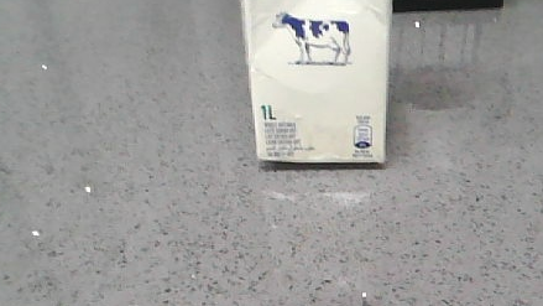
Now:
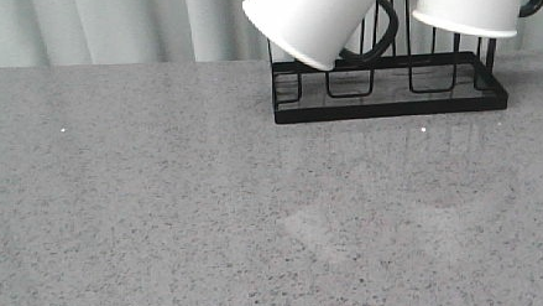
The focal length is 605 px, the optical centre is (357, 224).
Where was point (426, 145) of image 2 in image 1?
[420, 41]
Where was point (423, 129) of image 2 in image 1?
[417, 24]
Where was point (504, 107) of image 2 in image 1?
[499, 5]
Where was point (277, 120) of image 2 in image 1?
hidden
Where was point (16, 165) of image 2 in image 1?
[3, 54]
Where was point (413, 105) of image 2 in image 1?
[407, 2]
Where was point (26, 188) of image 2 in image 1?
[14, 74]
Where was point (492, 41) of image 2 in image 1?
out of view
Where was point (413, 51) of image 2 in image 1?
out of view
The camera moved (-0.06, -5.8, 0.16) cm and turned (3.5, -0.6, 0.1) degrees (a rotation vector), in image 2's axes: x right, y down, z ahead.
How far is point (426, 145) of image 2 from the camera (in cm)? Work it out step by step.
Same point in image 1: (420, 41)
Lens distortion: small
With the camera's turn undone = (420, 41) rotated by (-3.5, 0.6, -0.1) degrees = (425, 80)
Parallax in y = 80 − 145 = -65 px
Pixels from centre = 80 − 224 = -144 px
Depth = (focal length × move down − pixels from centre × move ahead) / parallax = (605 × (-5.8) − (-144) × 0.16) / (-65) = (-3509 − (-23.04)) / (-65) = -3485.96 / (-65) = 53.6 cm
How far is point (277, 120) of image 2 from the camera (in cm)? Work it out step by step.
Same point in image 1: hidden, so can't triangulate
Depth by eye ≈ 57.0 cm
